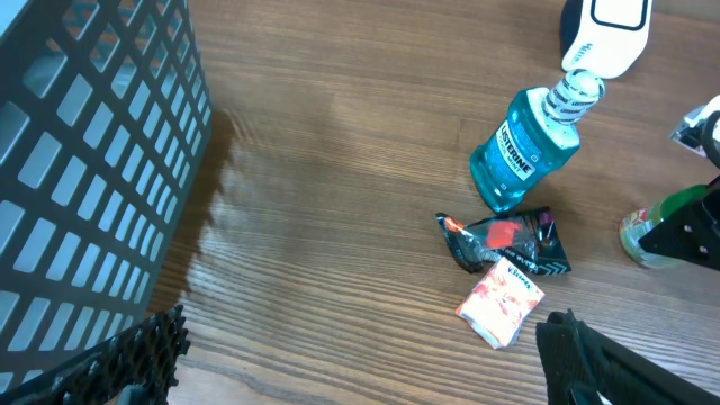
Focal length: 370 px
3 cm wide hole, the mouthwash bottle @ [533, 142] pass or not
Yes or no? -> no
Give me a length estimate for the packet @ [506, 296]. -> 7.3 cm
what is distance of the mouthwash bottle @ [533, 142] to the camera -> 31.5 cm
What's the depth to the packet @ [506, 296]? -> 34.8 cm
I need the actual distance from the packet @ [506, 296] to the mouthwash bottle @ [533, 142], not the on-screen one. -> 14.6 cm
